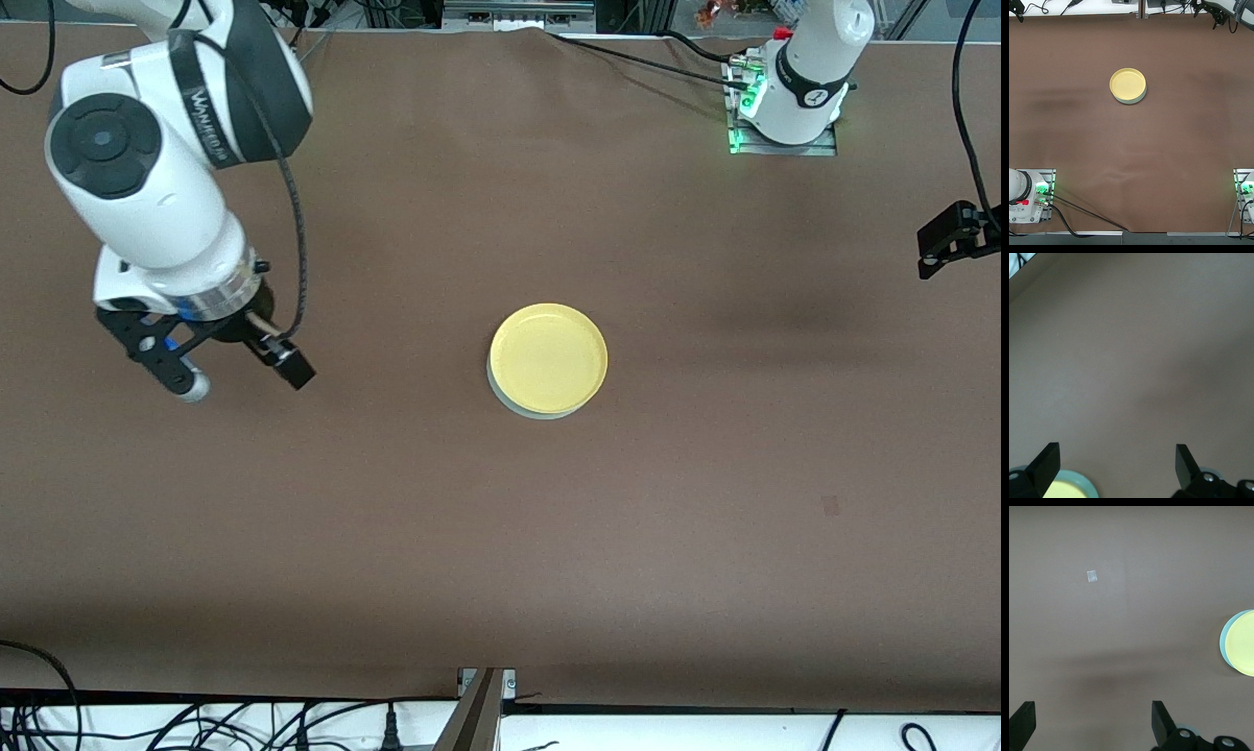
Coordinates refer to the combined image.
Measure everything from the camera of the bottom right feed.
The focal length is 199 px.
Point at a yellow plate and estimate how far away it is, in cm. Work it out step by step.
Position in the image: (1249, 643)
Endpoints: (1246, 612), (1246, 674)
Span in pixels = 674 − 612 = 62 px
Physical span ≈ 17.3 cm
Distance = focal length × physical span ÷ span in pixels = 199 × 17.3 ÷ 62 = 55.5 cm
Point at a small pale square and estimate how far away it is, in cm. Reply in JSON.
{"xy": [1091, 576], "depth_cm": 54.9}
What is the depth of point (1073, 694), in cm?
59.5
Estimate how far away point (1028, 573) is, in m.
0.552
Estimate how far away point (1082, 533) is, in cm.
53.4
